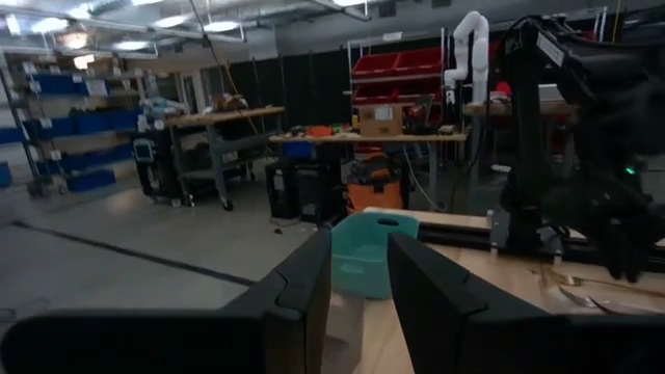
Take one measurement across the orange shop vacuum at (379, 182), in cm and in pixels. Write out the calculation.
True size ≈ 44.0 cm
Edges: (347, 184), (400, 182)
Apparent size = √((400 - 347)² + (184 - 182)²) = 53 px
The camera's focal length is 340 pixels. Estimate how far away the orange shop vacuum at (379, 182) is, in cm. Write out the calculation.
Depth = focal length × true size / apparent size = 340 × 44.0 / 53 = 282.3 cm
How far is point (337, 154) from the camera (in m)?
3.420
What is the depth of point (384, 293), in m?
0.536
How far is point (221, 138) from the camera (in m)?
3.882
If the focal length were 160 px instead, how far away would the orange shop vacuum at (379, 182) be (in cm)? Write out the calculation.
Depth = focal length × true size / apparent size = 160 × 44.0 / 53 = 132.8 cm
